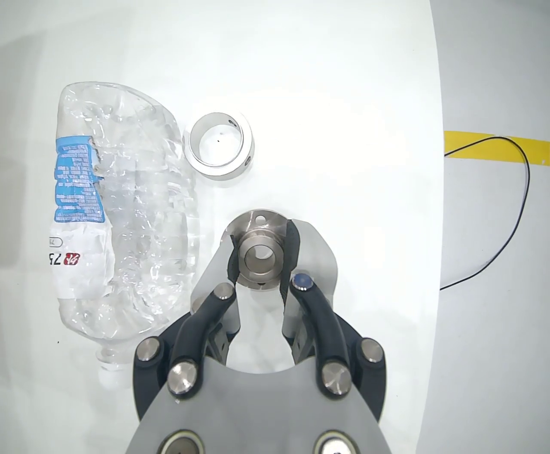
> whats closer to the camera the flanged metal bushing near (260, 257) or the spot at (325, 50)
Pretty sure it's the flanged metal bushing near (260, 257).
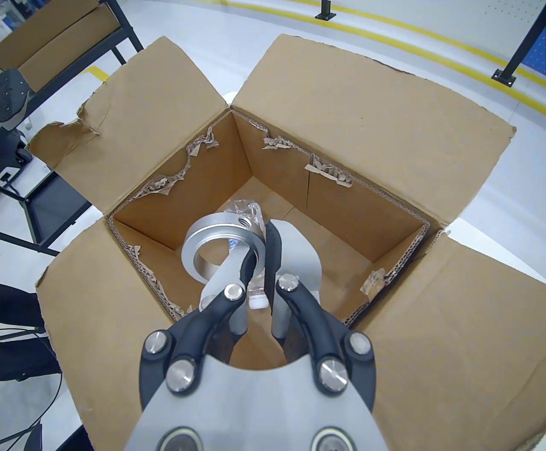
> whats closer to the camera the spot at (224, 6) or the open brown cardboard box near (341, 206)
Pretty sure it's the open brown cardboard box near (341, 206).
